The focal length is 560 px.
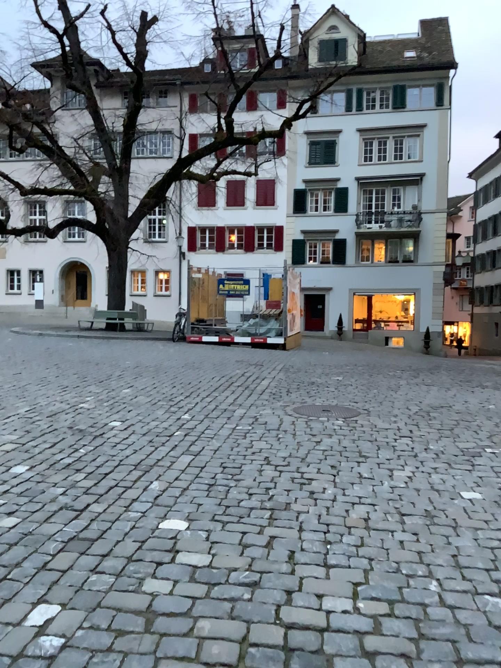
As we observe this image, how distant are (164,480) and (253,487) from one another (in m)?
0.65

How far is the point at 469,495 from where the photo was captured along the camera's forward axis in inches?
150

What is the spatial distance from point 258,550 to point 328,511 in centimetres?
73

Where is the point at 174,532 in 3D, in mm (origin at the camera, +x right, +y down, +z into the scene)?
(-419, 1156, 3123)

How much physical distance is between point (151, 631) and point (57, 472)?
210cm

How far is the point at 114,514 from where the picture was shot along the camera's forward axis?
11.0 ft

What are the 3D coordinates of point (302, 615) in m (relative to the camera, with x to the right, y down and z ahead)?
(0.23, 1.23, 2.35)

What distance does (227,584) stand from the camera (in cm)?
257

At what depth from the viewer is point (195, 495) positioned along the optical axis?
146 inches

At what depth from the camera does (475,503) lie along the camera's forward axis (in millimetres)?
3688

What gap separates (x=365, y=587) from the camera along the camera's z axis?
2.60 m

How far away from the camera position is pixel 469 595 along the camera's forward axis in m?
2.56

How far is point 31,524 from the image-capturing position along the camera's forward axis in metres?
3.18

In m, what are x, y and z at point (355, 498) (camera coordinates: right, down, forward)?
(0.71, 1.15, 3.72)

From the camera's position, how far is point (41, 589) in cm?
251
